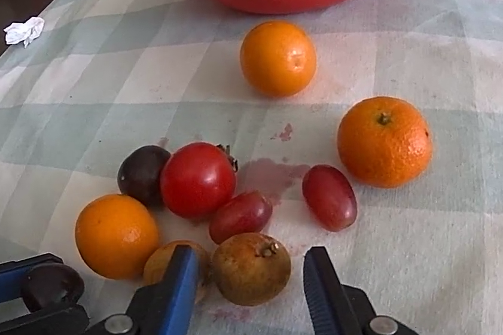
[request] Asked which side of the brownish russet fruit at (251,268) the mandarin at (384,141) is on, which answer would be a lie, right or left?
[reply] Left.
[request] Turn this photo 90° to the right: does the mandarin at (384,141) end up above or below the red grape at (240,217)?
[reply] Below.
